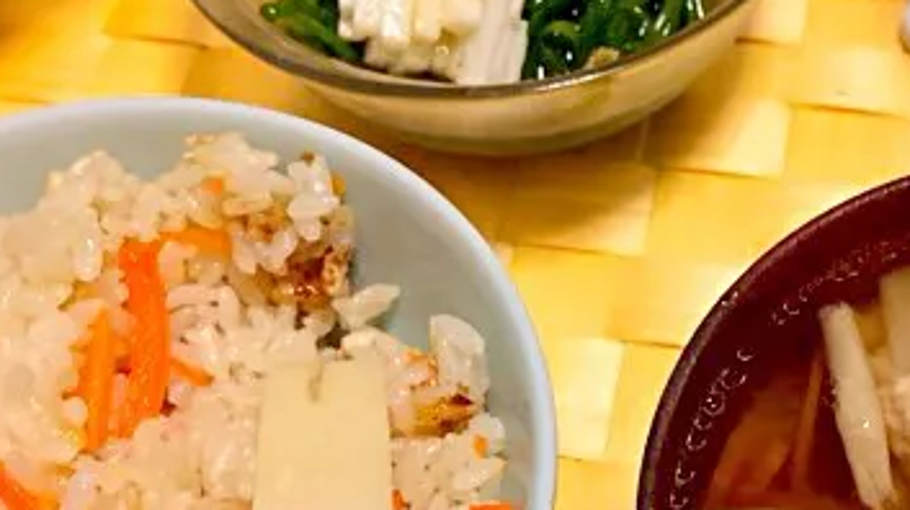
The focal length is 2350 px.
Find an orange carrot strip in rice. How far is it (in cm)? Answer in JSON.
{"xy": [145, 333], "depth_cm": 39.0}
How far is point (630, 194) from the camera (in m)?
0.434
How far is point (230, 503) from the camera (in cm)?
37.3
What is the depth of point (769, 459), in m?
0.369
